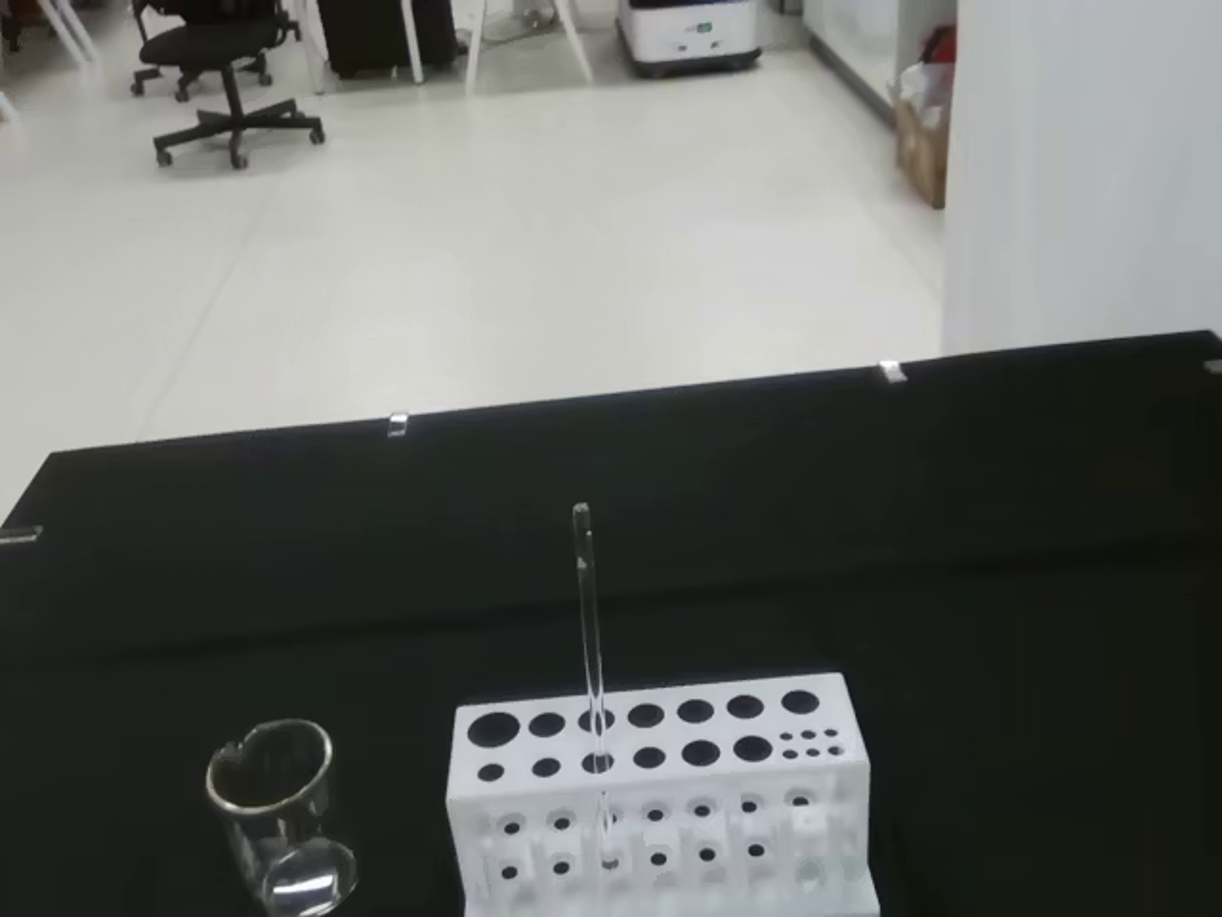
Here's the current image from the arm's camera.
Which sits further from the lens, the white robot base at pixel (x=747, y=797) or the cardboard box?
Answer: cardboard box
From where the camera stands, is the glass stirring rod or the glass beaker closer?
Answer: glass stirring rod
